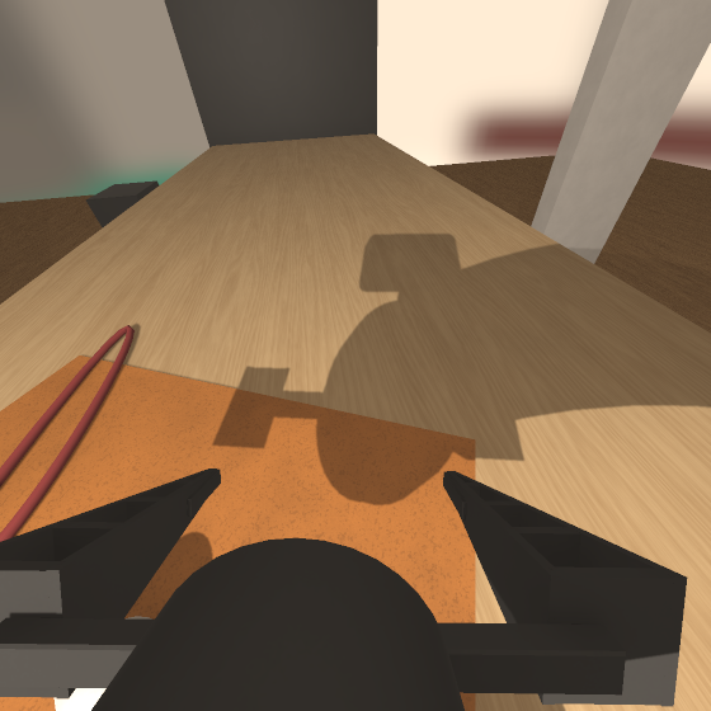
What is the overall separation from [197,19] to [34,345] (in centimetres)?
124.1

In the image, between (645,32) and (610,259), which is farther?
(610,259)

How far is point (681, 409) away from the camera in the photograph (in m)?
0.18

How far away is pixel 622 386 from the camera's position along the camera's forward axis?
19.4cm

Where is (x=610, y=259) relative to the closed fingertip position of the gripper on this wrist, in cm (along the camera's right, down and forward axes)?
(159.5, -64.9, 172.5)

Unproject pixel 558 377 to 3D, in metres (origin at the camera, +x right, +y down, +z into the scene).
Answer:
(0.137, 0.015, 0.202)

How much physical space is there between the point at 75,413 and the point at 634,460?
1.098 ft

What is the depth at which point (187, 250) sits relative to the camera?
1.287 feet

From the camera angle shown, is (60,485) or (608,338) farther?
(608,338)

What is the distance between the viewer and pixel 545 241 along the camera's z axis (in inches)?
14.32

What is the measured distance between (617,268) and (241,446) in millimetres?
2346

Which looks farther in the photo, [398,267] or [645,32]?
[645,32]

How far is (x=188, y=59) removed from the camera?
0.97 metres

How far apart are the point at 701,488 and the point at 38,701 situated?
287mm

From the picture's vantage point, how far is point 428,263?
1.099 ft

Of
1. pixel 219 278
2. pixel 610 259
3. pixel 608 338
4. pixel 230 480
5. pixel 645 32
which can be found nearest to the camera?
pixel 230 480

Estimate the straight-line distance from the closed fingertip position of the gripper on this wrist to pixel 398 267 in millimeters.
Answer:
259

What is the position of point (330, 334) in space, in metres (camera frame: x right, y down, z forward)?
(-0.021, -0.017, 0.248)

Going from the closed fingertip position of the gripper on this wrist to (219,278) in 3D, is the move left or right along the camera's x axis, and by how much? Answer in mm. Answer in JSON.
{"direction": "left", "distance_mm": 141}

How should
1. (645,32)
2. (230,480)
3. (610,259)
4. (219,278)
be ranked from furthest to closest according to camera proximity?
(610,259) → (645,32) → (219,278) → (230,480)

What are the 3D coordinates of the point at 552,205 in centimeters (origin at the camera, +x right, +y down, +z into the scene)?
(82.0, -62.5, 123.7)

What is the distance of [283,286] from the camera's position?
0.31 metres

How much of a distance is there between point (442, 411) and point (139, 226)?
1.792 ft

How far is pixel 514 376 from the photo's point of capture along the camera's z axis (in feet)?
0.67

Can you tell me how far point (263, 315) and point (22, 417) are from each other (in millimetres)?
173

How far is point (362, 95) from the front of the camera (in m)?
1.10
